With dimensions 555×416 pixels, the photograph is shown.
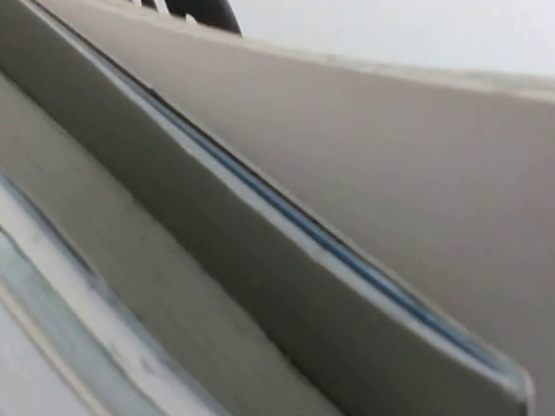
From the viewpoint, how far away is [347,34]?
41.7cm

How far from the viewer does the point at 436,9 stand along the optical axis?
1.489 ft

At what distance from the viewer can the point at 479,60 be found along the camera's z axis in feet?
1.650

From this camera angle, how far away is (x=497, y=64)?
51.7cm

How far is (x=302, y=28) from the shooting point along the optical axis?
0.394m

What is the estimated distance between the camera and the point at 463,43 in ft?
1.588

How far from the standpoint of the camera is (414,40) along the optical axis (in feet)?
1.494
